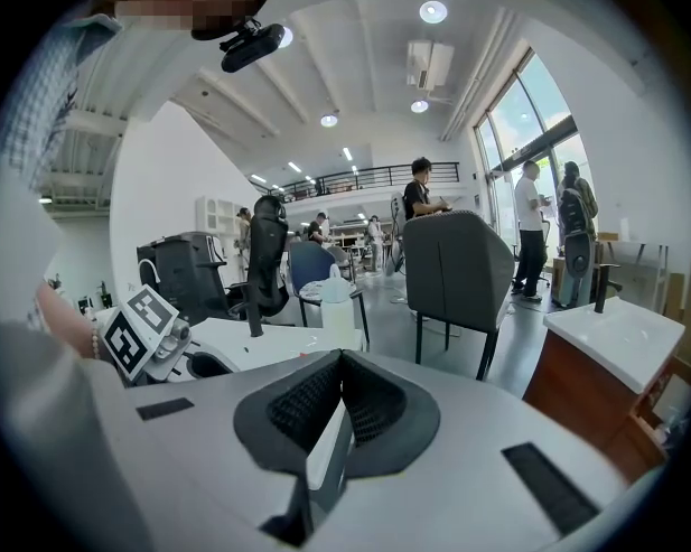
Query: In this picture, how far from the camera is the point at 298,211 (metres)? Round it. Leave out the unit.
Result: 5.8
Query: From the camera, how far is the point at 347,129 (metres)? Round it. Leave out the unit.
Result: 4.7
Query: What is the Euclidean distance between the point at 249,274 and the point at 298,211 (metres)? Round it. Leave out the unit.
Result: 5.5
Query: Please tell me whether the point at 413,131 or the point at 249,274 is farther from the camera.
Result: point at 413,131
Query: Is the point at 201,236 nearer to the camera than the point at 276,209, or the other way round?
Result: point at 276,209
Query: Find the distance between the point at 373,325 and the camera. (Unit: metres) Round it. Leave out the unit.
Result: 1.6
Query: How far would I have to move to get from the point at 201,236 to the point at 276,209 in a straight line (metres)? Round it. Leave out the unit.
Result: 1.0
